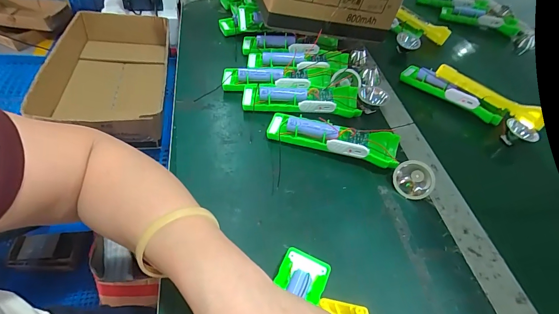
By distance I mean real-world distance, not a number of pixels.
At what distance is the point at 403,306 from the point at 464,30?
0.720 m

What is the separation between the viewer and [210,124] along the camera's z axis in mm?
438

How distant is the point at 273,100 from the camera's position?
45.2 centimetres

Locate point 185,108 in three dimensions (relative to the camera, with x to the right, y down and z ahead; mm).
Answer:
(-133, -68, 455)

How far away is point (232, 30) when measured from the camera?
591 millimetres

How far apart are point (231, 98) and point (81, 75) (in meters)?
0.540

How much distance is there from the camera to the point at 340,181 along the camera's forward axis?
38.9 centimetres

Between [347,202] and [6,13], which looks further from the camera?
[6,13]

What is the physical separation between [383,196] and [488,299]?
0.138 metres

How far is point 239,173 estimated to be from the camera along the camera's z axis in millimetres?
385

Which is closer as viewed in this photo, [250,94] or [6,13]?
[250,94]

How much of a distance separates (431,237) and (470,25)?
62.7 cm

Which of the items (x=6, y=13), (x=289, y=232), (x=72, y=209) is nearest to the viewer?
(x=72, y=209)

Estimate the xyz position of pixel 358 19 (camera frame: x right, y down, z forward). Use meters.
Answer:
(0.123, -0.212, 0.500)

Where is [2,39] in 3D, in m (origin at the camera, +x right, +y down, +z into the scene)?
(-1.523, -0.644, 1.775)

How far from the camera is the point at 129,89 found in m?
0.823

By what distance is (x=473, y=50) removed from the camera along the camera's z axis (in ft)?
2.564

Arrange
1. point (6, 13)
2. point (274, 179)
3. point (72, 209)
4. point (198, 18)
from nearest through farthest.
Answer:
point (72, 209), point (274, 179), point (198, 18), point (6, 13)

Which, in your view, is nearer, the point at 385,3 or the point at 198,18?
the point at 385,3

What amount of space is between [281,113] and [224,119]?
0.259 feet

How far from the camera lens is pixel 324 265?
0.982 feet

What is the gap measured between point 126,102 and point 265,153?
0.583 metres

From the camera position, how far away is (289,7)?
466 millimetres
